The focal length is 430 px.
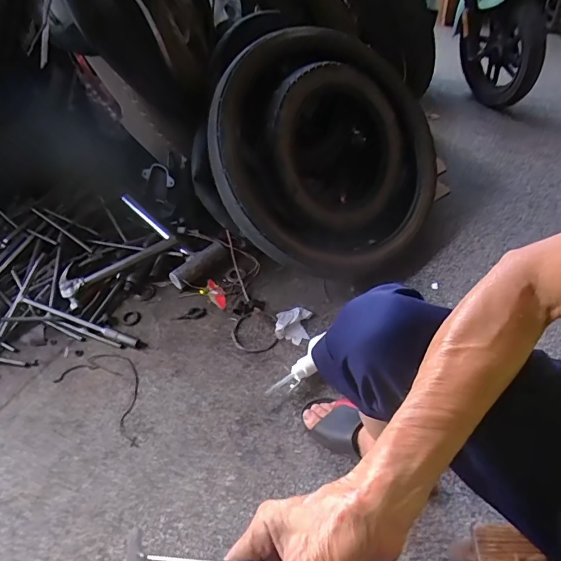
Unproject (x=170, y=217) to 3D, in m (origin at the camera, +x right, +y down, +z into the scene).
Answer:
(-0.300, -0.172, 1.172)

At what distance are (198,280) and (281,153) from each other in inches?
14.00

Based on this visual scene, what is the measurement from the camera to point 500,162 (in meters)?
1.39

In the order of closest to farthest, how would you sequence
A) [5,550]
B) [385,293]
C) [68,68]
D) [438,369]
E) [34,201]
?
1. [438,369]
2. [385,293]
3. [5,550]
4. [68,68]
5. [34,201]

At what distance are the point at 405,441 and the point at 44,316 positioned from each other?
0.93 meters

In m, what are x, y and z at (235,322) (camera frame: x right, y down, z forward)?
(-0.099, 0.094, 0.951)

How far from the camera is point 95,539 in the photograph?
68.5cm

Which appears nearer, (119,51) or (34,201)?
(119,51)

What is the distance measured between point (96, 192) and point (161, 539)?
37.02 inches

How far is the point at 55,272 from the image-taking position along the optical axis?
1.06m

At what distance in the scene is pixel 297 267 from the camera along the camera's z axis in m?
0.93

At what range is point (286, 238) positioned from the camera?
89.6cm

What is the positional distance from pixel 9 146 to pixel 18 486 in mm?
867

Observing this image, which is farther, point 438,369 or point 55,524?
point 55,524

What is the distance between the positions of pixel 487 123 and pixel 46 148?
151.4cm

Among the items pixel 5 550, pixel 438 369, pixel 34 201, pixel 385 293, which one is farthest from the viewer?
pixel 34 201

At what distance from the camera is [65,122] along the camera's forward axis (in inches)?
45.05

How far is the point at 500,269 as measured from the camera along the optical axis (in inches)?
13.35

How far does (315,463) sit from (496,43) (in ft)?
6.11

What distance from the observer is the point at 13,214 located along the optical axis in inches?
46.00

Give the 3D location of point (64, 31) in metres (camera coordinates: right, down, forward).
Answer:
(-0.445, -0.512, 0.884)

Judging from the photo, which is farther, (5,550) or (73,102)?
(73,102)

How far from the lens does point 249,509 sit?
69.0cm
